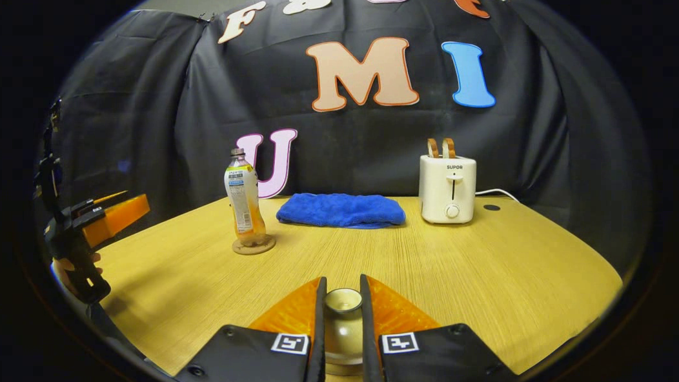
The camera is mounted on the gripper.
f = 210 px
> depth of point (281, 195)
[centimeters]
Maybe 82.0 centimeters.
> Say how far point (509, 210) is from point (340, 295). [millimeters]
656 millimeters or so.
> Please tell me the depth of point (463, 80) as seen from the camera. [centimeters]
Its depth is about 54.0 centimeters.
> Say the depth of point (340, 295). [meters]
Around 0.134 meters.
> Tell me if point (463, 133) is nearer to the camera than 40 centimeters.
no
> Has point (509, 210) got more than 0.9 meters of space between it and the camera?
no
